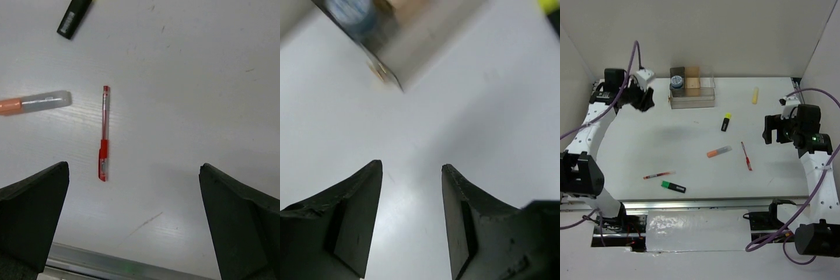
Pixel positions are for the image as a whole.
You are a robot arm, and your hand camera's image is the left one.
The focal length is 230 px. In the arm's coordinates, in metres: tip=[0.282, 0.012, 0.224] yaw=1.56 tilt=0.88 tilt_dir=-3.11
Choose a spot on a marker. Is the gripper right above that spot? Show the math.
Marker: pixel (32, 103)
Spot straight below the gripper: (147, 152)
Offset right in the image ≈ -0.183 m
Offset up in the image ≈ 0.076 m
Image right, in the arm's axes = (cos(yaw), sin(yaw)) = (cos(1.56), sin(1.56)) = (0.011, 1.000)
Image up, in the arm's axes = (-sin(yaw), cos(yaw)) = (-1.000, 0.011)
Move = offset right · image right + offset up · image up = -0.183 · (0.011, 1.000) + 0.076 · (-1.000, 0.011) = (-0.078, -0.182) m
Target = tip + move = (0.282, 0.012) + (-0.078, -0.182) = (0.204, -0.170) m
Distance to move = √((-0.078)² + (-0.182)²) = 0.198 m
Lined up (within 0.02 m)? 0.198 ≥ 0.02, so no
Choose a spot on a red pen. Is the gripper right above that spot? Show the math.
Red pen: pixel (105, 134)
Spot straight below the gripper: (147, 152)
Offset right in the image ≈ -0.065 m
Offset up in the image ≈ 0.026 m
Image right, in the arm's axes = (cos(yaw), sin(yaw)) = (cos(1.56), sin(1.56)) = (0.011, 1.000)
Image up, in the arm's axes = (-sin(yaw), cos(yaw)) = (-1.000, 0.011)
Move = offset right · image right + offset up · image up = -0.065 · (0.011, 1.000) + 0.026 · (-1.000, 0.011) = (-0.027, -0.065) m
Target = tip + move = (0.282, 0.012) + (-0.027, -0.065) = (0.255, -0.053) m
Distance to move = √((-0.027)² + (-0.065)²) = 0.070 m
Lined up (within 0.02 m)? 0.070 ≥ 0.02, so no
